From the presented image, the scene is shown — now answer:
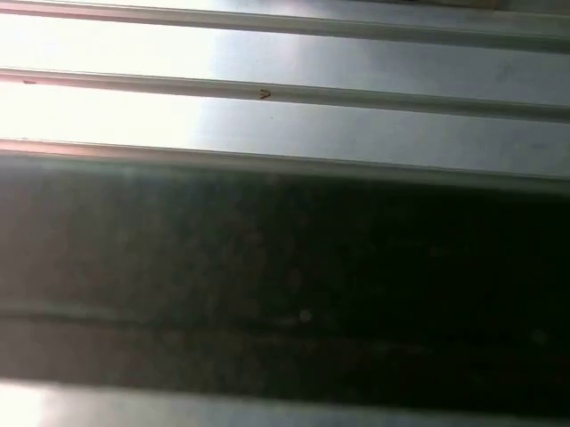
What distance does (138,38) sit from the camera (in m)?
0.20

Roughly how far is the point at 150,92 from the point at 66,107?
0.05m

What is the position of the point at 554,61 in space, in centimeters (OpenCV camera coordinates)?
(14.9, -8.6, 19.2)

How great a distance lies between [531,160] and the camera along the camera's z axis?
187 mm

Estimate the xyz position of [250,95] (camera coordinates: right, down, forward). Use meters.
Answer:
(-0.018, -0.067, 0.195)

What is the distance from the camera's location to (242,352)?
187mm

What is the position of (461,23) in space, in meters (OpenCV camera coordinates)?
(0.100, -0.108, 0.195)

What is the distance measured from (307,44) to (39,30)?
15.1 cm

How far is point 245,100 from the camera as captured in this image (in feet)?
0.64

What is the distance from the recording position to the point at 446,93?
192mm

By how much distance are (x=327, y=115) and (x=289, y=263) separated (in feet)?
0.28

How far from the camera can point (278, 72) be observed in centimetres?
19.4

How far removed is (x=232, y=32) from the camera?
0.20 m

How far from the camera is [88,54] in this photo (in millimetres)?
196

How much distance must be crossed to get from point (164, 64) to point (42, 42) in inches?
2.79

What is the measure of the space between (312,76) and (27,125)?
0.16 meters

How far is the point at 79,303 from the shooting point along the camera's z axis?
7.52 inches

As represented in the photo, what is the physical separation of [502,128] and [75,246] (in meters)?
0.24
